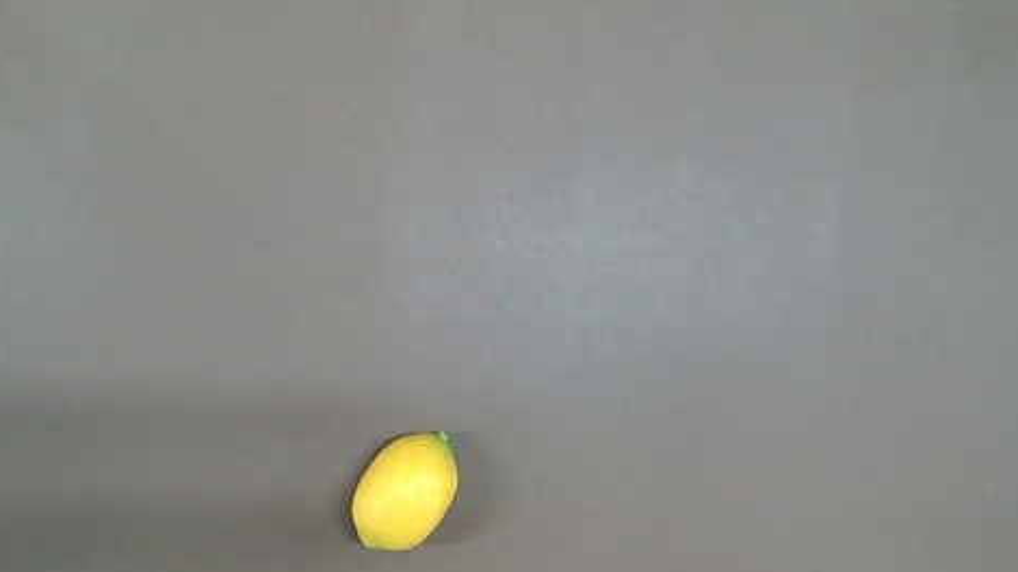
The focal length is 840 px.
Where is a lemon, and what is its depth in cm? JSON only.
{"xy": [406, 492], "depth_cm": 55.7}
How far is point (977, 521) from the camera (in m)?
0.644
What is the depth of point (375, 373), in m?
0.608
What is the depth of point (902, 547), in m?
0.642
